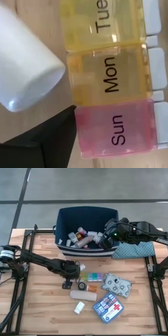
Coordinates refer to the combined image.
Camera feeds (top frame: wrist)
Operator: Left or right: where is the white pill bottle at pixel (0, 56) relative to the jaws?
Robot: left
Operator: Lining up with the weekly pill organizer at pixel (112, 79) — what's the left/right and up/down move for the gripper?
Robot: 0.7 centimetres to the left, 3.0 centimetres up
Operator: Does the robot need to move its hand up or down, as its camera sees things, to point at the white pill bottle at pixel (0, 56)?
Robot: up
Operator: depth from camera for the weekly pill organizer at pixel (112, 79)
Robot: about 8.5 centimetres
